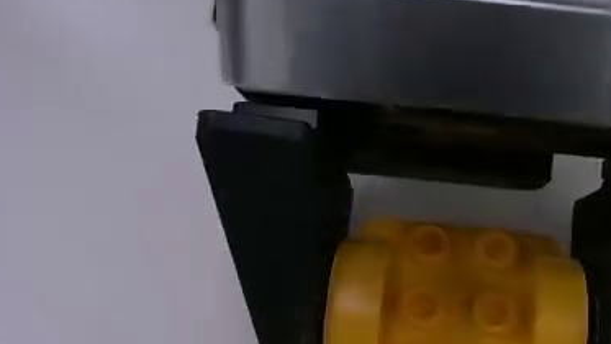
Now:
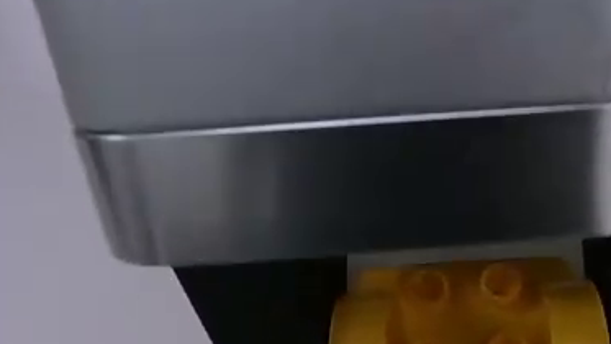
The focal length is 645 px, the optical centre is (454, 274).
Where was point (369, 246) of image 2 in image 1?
moved
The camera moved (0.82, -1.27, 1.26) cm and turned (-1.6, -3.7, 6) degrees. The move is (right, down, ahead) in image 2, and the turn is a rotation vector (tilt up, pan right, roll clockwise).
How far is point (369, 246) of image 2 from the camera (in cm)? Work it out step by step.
Same point in image 1: it moved, so can't triangulate
Depth by eye ~ 7.0 cm
